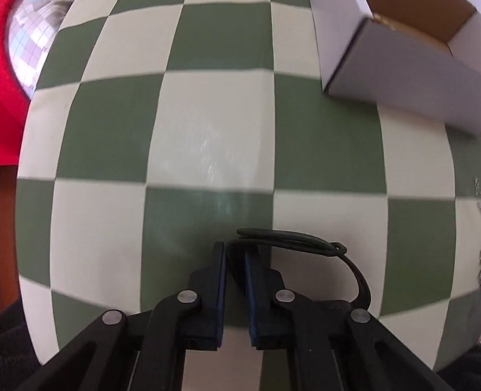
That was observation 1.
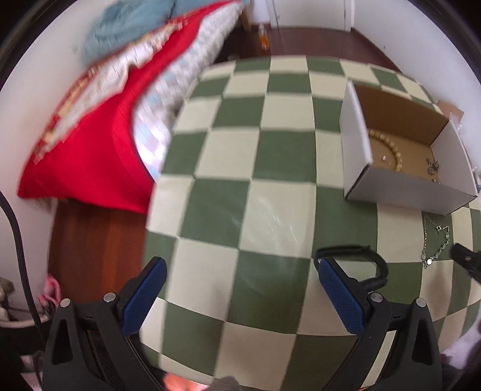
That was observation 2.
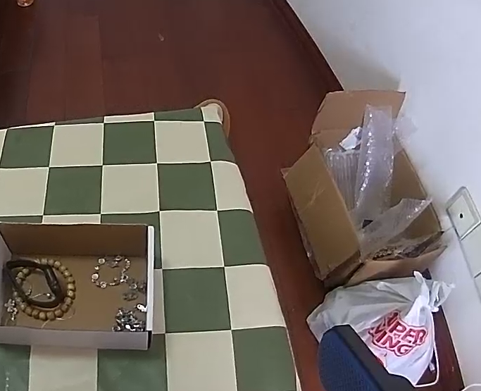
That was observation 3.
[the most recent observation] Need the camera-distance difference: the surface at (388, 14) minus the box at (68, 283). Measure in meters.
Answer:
0.561 m
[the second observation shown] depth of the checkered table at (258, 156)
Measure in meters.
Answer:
0.217 m
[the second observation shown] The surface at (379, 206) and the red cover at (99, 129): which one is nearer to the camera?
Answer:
the surface at (379, 206)
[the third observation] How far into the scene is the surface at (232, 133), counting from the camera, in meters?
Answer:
1.241 m
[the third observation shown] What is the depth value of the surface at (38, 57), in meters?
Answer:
1.308 m
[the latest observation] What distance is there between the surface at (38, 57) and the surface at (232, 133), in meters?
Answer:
0.717 m
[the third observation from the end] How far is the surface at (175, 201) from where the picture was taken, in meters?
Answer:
0.133 m
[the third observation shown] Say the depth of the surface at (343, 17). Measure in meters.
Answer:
1.236 m
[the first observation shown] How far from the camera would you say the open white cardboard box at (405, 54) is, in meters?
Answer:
0.088 m
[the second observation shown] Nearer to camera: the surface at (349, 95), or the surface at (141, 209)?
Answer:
the surface at (349, 95)
